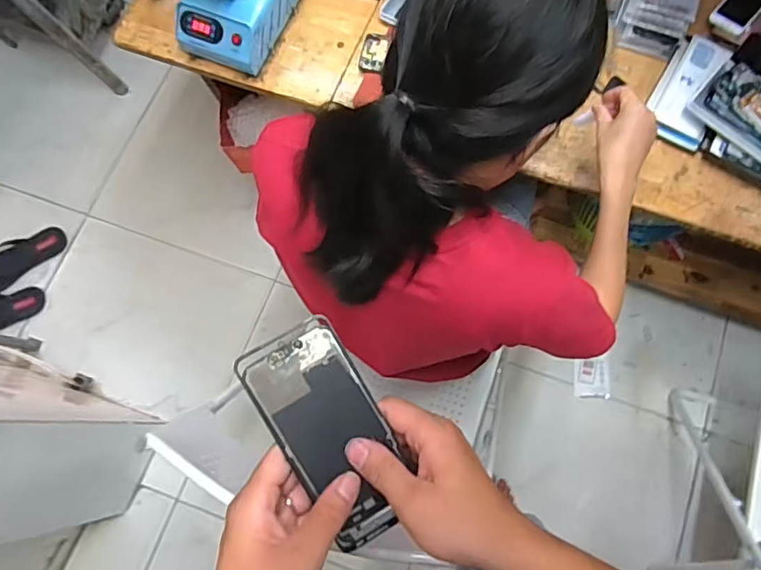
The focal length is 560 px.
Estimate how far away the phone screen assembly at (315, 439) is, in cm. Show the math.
Endpoints: (276, 337), (388, 530)
True span ≈ 15.5 cm
Span in pixels = √((388 − 276)² + (530 − 337)²) = 223 px
Distance = focal length × true span ÷ span in pixels = 560 × 15.5 ÷ 223 = 38.9 cm
